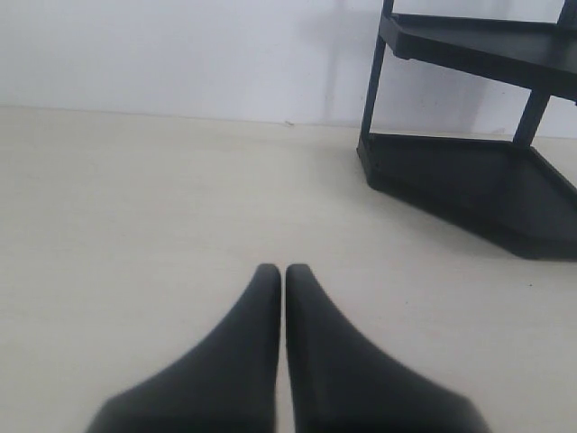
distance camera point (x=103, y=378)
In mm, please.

about 307 mm

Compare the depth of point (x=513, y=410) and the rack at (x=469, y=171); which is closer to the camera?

point (x=513, y=410)

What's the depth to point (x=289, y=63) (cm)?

about 64.5 cm

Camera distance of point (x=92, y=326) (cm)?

about 34.2 cm

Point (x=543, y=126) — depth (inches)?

about 27.4 in

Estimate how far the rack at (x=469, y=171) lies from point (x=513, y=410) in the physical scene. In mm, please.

about 318 mm

